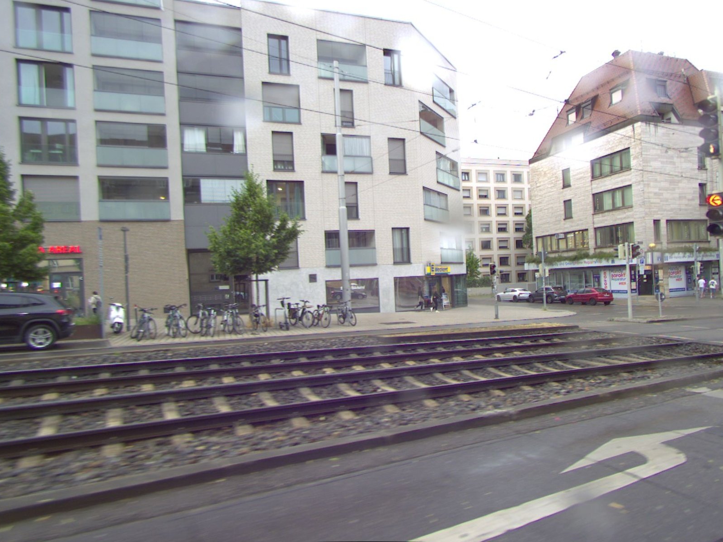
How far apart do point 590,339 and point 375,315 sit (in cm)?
1213

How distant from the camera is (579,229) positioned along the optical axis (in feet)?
145

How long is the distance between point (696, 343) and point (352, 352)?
9089 millimetres

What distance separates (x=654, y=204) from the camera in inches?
1490

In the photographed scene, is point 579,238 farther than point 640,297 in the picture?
Yes

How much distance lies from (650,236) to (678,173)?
6.57 meters

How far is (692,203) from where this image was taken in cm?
3929

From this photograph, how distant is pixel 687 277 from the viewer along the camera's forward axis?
38338mm

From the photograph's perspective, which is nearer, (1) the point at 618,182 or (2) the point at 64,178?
(2) the point at 64,178

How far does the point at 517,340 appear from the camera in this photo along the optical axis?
1274 cm

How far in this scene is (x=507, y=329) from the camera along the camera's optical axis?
1442cm

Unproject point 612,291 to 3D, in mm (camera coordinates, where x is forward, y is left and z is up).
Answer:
(40595, -23198, -1830)

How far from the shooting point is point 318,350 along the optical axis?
10.6 m

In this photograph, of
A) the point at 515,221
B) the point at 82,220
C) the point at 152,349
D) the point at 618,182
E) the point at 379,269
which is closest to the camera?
the point at 152,349

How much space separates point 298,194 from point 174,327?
14.1m

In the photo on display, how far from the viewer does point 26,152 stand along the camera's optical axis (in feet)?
76.7

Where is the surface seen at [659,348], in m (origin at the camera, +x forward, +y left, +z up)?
(11.20, -7.65, -1.90)

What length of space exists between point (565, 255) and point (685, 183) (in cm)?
1164

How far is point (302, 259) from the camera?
27.4 meters

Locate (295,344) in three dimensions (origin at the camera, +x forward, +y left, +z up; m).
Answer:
(11.42, 1.69, -1.81)

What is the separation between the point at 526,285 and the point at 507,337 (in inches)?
1738

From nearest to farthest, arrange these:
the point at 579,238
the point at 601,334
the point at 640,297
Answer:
1. the point at 601,334
2. the point at 640,297
3. the point at 579,238

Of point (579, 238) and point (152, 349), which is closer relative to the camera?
point (152, 349)
